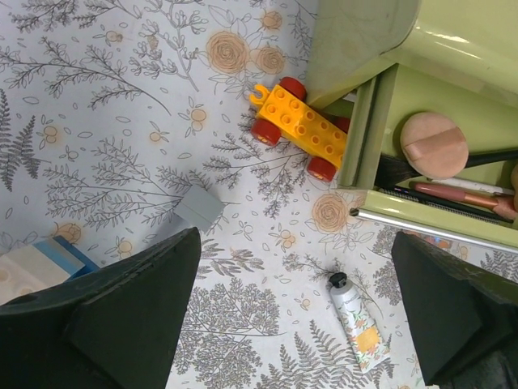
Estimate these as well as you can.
Relative to my fingers, the cream tube at (371,350) is on my right.
In the gripper's forward direction, the gap from the tips to the orange toy car measures 17 cm.
Looking down the gripper's axis, the fingertips are behind the cream tube at (371,350) by 3 cm.
Relative to the gripper, the brush at (396,170) is on the right.
The along-axis distance from the fingertips to the brush at (396,170) works out to 11 cm.
